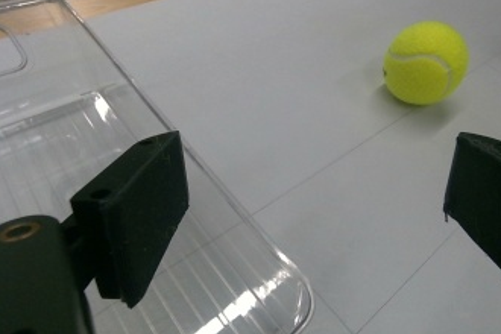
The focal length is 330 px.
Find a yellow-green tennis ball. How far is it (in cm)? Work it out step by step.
Pixel: (427, 55)
Edges: (384, 63), (466, 63)
Size in the image = 466 - 384 = 82 px
True size ≈ 6.2 cm
Depth = focal length × true size / size in the image = 330 × 6.2 / 82 = 25.0 cm
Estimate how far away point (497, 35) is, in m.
0.39
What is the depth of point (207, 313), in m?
0.17
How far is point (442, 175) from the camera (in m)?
0.24
